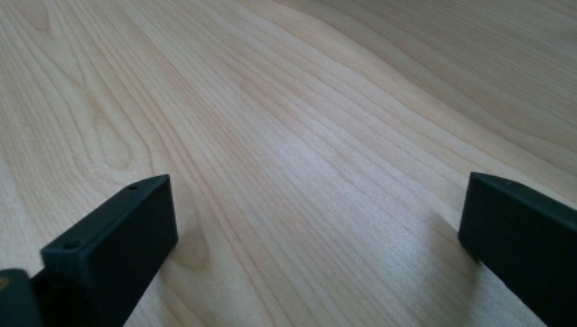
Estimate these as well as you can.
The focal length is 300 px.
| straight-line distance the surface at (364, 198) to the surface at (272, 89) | 7 centimetres |
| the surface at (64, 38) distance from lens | 18 centimetres |
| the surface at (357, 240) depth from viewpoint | 12 centimetres |
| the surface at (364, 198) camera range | 13 centimetres |
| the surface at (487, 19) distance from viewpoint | 19 centimetres |
